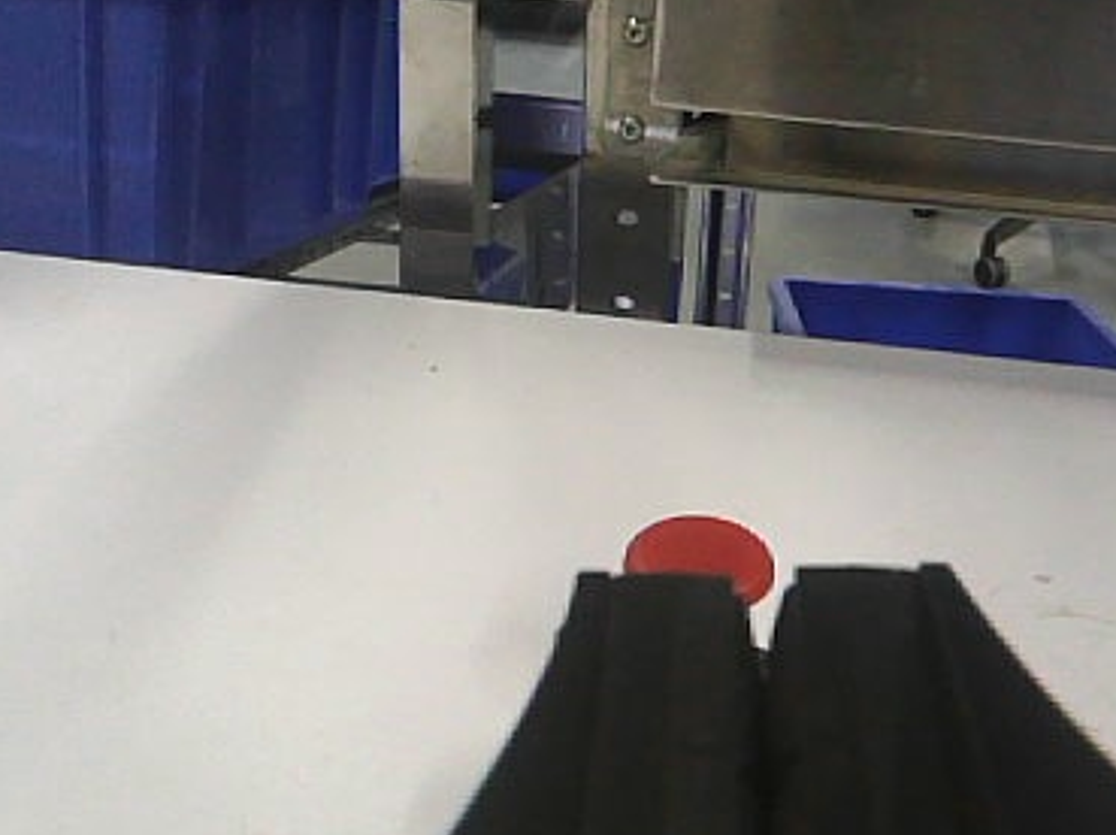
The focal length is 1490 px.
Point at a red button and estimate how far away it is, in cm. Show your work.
Position in the image: (682, 543)
Endpoints: (636, 536), (771, 570)
Size in pixels = √((771 - 636)² + (570 - 536)²) = 139 px
Actual size ≈ 3.6 cm
Distance from the camera = focal length × actual size / size in pixels = 1490 × 3.6 / 139 = 38.6 cm
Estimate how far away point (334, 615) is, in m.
0.458
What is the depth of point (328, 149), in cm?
96.6
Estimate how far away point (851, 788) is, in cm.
8.8
